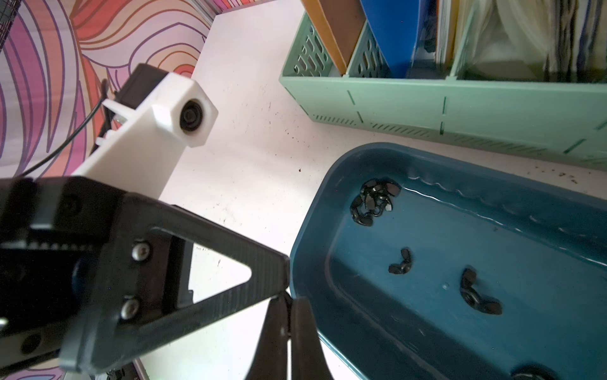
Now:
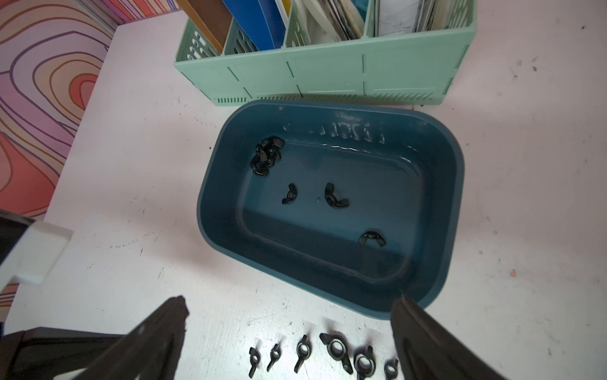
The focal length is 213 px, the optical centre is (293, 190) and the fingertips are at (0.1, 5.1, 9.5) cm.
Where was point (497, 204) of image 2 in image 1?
out of view
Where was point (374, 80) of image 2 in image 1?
[606, 140]
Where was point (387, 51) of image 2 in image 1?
out of view
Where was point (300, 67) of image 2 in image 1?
[464, 105]
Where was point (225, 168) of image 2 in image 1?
[325, 210]
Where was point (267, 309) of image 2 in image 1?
out of view
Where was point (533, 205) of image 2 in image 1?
out of view
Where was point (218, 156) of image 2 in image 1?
[322, 198]
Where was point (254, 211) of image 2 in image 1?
[348, 267]
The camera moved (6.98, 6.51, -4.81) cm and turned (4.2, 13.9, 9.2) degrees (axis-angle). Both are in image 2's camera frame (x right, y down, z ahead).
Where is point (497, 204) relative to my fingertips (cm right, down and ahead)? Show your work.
Same point in image 1: out of view, so can't triangulate
Estimated depth ≈ 20.6 cm
Right of the camera ≈ 19.9 cm
Down from the camera ≈ 1.3 cm
From the fingertips = (right, down, depth) − fingertips = (19.9, 1.3, 20.6) − (0.1, 5.1, 9.5) = (19.8, -3.8, 11.1) cm
Is that point where the fingertips would close? no
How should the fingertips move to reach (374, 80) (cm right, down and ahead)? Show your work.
Same point in image 1: (606, 140)
Lens distortion: small
With the camera's turn undone = (606, 140) rotated by (-4.2, -13.9, -9.2) degrees = (473, 133)
Disparity in x = 473 − 374 = 99 px
Pixels from centre = 473 − 293 = 180 px
Depth = (focal length × move right − pixels from centre × move ahead) / disparity = (213 × 6.98 − 180 × (-4.81)) / 99 = (1486.74 − (-865.8)) / 99 = 2352.54 / 99 = 23.8 cm
Right of the camera ≈ 9.1 cm
Down from the camera ≈ -11.5 cm
From the fingertips = (right, down, depth) − fingertips = (9.1, -11.5, 23.8) − (0.1, 5.1, 9.5) = (9.0, -16.6, 14.3) cm
Is that point where the fingertips would close? no
